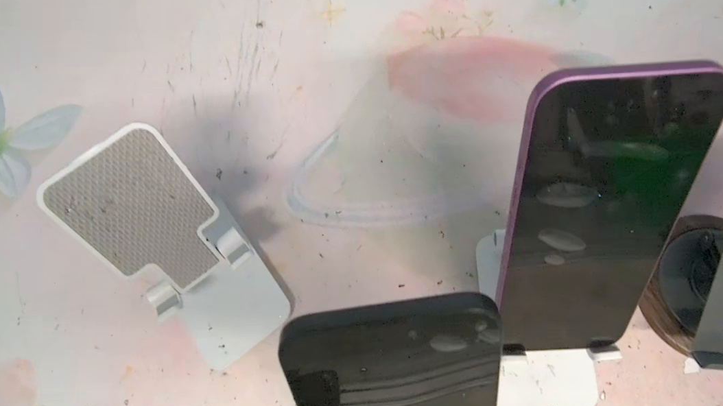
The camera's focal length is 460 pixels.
Suppose the purple-edged phone near (620, 129) is pushed on its left side, camera view. Does it slide toward the dark phone near (391, 372)? no
Suppose the image were accidentally flipped top-to-bottom. On which side of centre would the purple-edged phone near (620, 129) then be, left or right? right
